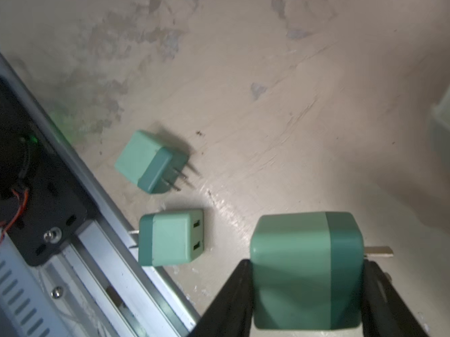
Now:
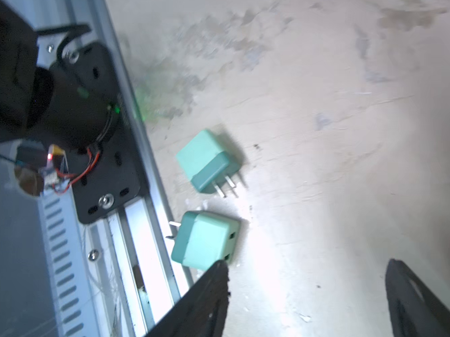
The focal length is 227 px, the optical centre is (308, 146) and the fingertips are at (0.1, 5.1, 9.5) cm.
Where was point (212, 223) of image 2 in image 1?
[171, 217]
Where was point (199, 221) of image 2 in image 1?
[157, 221]
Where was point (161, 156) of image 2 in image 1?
[101, 173]
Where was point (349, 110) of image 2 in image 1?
[281, 72]
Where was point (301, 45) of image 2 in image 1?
[217, 19]
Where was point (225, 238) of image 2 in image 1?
[189, 227]
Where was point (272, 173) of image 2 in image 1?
[221, 154]
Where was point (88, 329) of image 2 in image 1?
out of view
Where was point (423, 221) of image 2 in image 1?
[369, 154]
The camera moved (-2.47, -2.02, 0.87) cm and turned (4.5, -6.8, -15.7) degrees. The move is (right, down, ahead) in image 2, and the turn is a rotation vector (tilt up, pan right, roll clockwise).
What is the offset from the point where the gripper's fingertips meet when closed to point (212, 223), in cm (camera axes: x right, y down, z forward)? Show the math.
Match in image 1: (171, 217)
Lens distortion: small
Corrected for the turn = (171, 217) rotated by (-4.5, 6.8, 15.7) degrees = (187, 197)
Parallax in y = 197 - 223 = -26 px
Pixels from centre = 197 - 146 = 51 px
Depth = (focal length × move down - pixels from centre × move ahead) / parallax = (227 × (-2.02) - 51 × 0.87) / (-26) = (-458.54 - 44.37) / (-26) = -502.91 / (-26) = 19.3 cm
Right of the camera ≈ -8.2 cm
Down from the camera ≈ 6.1 cm
From the fingertips = (right, down, depth) - fingertips = (-8.2, 6.1, 19.3) - (0.1, 5.1, 9.5) = (-8.3, 1.0, 9.8) cm
If I closed now, would that point be between the fingertips? no
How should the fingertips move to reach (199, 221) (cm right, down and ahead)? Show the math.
Match in image 1: (157, 221)
Lens distortion: small, but non-square pixels can throw off triangulation
Depth by eye ≈ 19.9 cm
Right of the camera ≈ -9.6 cm
Down from the camera ≈ 6.1 cm
From the fingertips = (right, down, depth) - fingertips = (-9.6, 6.1, 19.9) - (0.1, 5.1, 9.5) = (-9.7, 1.0, 10.4) cm
If I closed now, would that point be between the fingertips? no
